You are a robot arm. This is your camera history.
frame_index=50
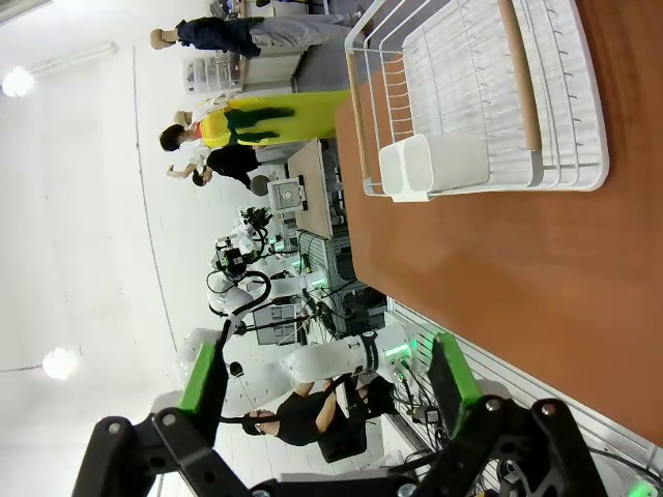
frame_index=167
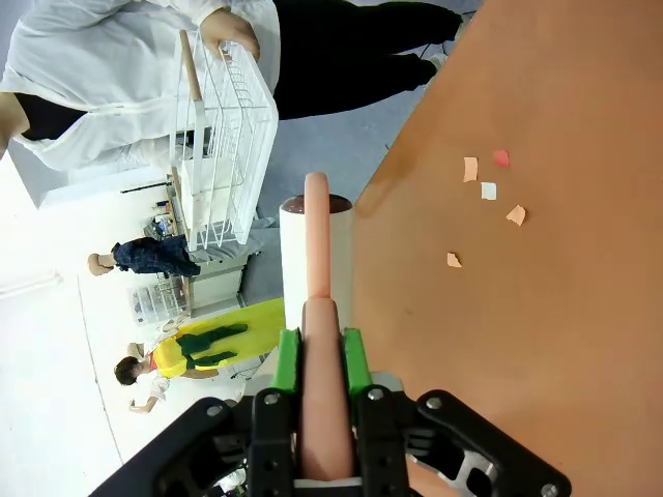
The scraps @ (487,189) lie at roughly 0.41 m from the camera.
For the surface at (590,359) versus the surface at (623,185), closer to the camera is the surface at (623,185).
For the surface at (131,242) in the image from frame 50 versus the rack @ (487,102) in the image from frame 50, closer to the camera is the rack @ (487,102) in the image from frame 50.
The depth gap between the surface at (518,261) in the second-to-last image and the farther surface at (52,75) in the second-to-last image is 3.48 m.
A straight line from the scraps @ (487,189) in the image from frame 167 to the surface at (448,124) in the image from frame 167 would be 0.10 m long.
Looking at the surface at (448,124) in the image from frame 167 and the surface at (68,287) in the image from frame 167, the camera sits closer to the surface at (448,124) in the image from frame 167.
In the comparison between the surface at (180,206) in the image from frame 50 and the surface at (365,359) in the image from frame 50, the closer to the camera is the surface at (365,359) in the image from frame 50.
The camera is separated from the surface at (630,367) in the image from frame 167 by 0.28 m.
